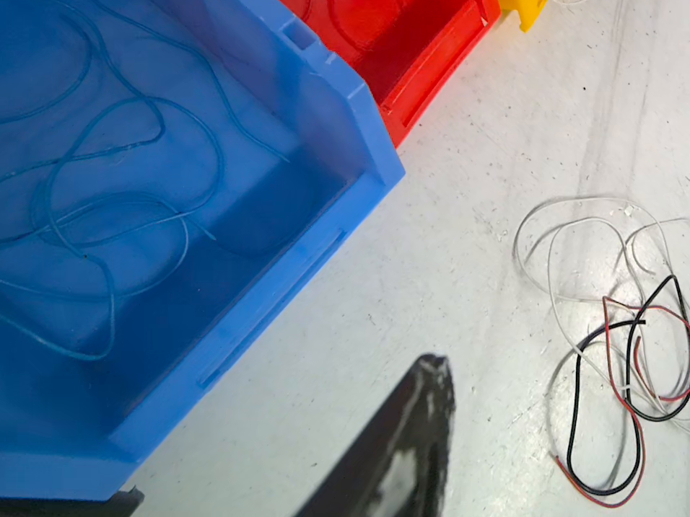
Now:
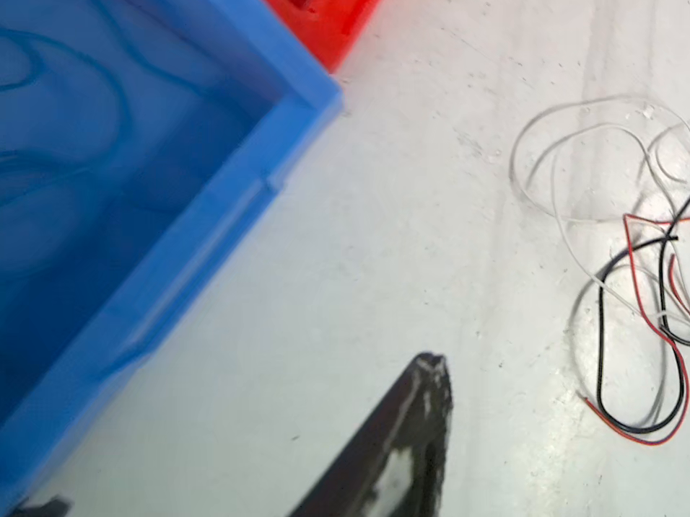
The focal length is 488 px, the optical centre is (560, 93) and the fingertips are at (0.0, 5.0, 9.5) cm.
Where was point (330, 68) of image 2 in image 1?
[396, 152]
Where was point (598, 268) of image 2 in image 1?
[578, 340]
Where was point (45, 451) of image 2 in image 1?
[157, 442]
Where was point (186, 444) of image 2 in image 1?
[227, 459]
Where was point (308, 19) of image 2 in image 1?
[386, 112]
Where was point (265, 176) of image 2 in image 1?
[341, 234]
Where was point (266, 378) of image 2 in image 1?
[299, 407]
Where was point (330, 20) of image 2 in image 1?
[397, 113]
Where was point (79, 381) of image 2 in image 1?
[187, 386]
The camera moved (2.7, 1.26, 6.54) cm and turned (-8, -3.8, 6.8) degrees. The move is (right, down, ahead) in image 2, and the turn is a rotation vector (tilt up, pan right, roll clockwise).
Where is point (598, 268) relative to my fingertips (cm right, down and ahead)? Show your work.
Same point in image 1: (578, 340)
Lens distortion: small, but non-square pixels can throw off triangulation
Depth by eye ≈ 27.5 cm
Right of the camera ≈ 2.1 cm
Down from the camera ≈ 9.2 cm
Offset = (right, down, depth) - fingertips = (2.1, 9.2, 27.5) - (0.0, 5.0, 9.5) = (2.1, 4.2, 18.0) cm
Between the fingers? no
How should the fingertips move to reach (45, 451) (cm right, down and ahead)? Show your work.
Same point in image 1: (157, 442)
Lens distortion: small
Without the rotation = (157, 442) rotated by (8, 3.8, -6.8) degrees = (273, 372)
Shift in x = 273 - 45 = 228 px
Pixels from centre = 273 - 560 = -287 px
Depth = (focal length * move right - pixels from centre * move ahead) / shift = (488 * 2.7 - (-287) * 6.54) / 228 = (1317.6 - (-1876.98)) / 228 = 3194.58 / 228 = 14.0 cm
Right of the camera ≈ -14.9 cm
Down from the camera ≈ 9.6 cm
Offset = (right, down, depth) - fingertips = (-14.9, 9.6, 14.0) - (0.0, 5.0, 9.5) = (-14.9, 4.6, 4.5) cm
Between the fingers? no
